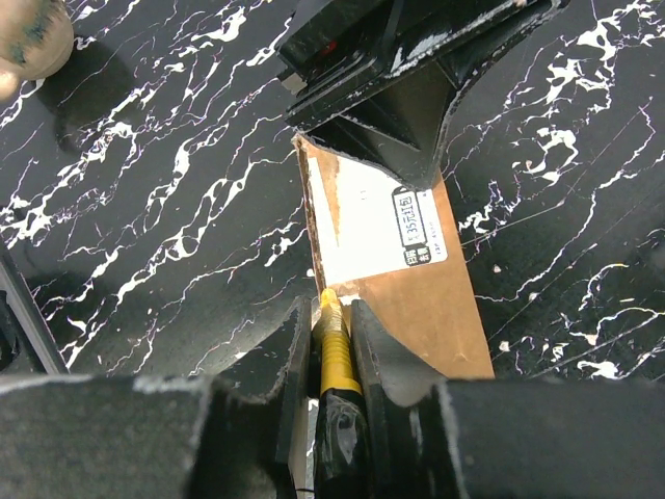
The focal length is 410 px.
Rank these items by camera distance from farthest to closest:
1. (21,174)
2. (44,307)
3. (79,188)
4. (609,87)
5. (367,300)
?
(21,174) → (79,188) → (44,307) → (609,87) → (367,300)

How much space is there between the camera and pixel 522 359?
0.245m

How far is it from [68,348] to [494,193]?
349mm

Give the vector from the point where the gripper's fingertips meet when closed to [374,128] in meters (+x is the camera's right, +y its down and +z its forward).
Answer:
(0.017, -0.069, 0.012)

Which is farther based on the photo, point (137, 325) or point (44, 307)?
point (44, 307)

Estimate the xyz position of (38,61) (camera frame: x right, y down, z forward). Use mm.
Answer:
(-286, -184, 386)

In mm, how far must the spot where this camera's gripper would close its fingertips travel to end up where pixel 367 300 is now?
55

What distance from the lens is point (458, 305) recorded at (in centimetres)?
19.2

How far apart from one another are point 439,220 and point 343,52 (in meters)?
0.096

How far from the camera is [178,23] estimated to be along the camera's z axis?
0.399 m

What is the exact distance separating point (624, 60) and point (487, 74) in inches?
3.56

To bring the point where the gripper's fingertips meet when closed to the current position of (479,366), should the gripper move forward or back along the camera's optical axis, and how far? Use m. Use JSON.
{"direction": "forward", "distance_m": 0.034}

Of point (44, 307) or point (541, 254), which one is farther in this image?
point (44, 307)

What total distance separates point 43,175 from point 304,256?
0.933ft

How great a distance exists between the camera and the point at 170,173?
1.145 feet

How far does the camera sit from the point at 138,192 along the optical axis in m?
0.352

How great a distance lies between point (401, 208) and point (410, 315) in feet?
0.179

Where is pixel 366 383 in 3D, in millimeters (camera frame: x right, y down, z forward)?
(5, 24, 74)

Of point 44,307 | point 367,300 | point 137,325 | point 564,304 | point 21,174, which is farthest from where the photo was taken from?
point 21,174

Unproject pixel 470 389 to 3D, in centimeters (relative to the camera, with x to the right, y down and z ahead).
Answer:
(1.1, 1.1, 3.4)

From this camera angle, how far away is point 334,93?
0.138 meters

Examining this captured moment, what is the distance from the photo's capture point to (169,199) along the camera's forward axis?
34.2 centimetres

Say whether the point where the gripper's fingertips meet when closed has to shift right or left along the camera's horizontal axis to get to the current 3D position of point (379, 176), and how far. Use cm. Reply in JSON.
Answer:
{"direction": "right", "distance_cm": 2.5}

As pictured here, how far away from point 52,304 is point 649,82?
1.592 feet

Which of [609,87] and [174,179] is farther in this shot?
[174,179]

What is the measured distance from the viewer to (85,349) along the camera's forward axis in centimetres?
32.2

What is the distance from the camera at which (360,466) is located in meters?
0.073
